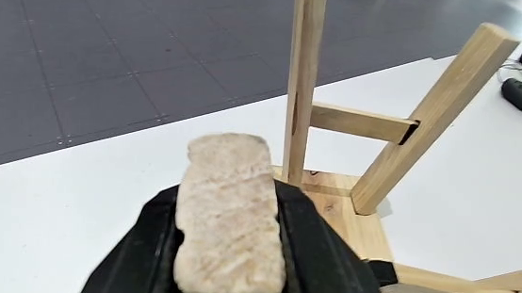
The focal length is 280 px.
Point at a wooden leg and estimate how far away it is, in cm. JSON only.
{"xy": [488, 48], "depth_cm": 20.7}
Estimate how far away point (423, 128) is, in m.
0.26
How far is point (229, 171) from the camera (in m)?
0.07
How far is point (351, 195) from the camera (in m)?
0.37
